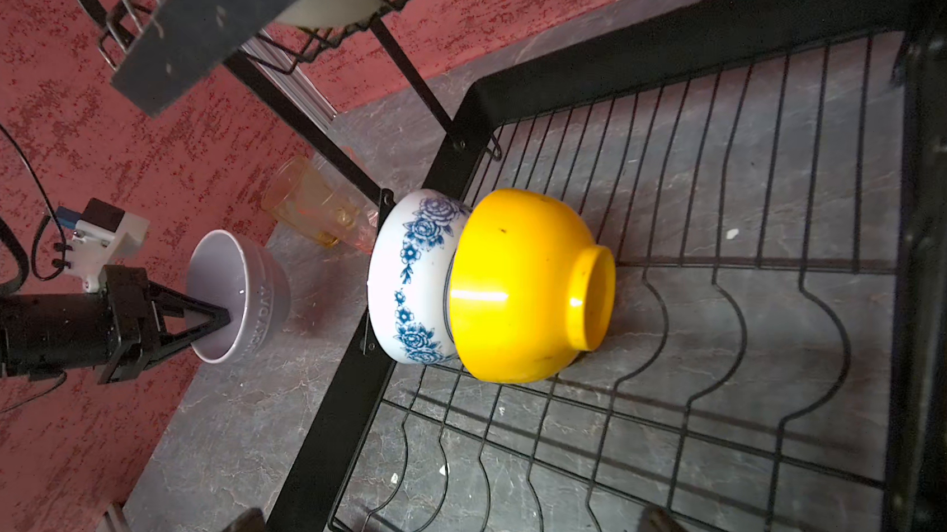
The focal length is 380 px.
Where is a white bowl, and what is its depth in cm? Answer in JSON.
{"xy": [420, 232], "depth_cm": 22.3}
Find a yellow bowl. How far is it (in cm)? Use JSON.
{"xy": [532, 281], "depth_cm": 17.6}
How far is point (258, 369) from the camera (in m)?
0.496
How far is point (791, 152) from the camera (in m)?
0.227
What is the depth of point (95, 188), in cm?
53.3
